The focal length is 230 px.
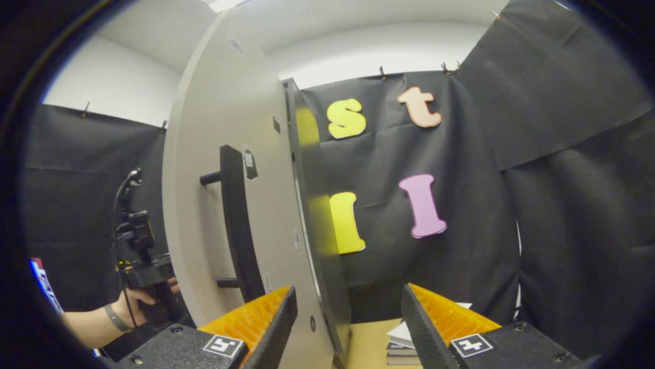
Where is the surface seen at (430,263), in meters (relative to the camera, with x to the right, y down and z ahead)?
(0.369, 0.320, 0.682)

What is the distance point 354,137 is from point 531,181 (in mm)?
711

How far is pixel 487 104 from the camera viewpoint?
0.663 meters

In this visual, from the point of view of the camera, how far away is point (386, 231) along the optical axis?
2.489 ft

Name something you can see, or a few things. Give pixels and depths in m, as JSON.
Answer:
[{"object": "cabinet door", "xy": [218, 178], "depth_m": 0.154}]

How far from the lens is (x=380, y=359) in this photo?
0.426 metres

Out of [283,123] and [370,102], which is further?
[370,102]

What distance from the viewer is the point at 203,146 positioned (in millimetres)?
157

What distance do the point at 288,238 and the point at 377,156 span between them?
613 mm

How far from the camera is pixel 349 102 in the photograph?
0.928m

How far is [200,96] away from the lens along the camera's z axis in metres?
0.154

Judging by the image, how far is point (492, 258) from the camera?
0.603 metres

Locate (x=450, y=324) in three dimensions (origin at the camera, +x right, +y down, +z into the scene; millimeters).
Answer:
(57, 74, 71)

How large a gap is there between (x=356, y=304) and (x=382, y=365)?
1.072ft

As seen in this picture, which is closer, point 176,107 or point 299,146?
point 176,107

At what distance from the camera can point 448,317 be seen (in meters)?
0.078

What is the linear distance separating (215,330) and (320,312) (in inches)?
15.12

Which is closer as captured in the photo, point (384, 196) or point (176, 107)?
point (176, 107)
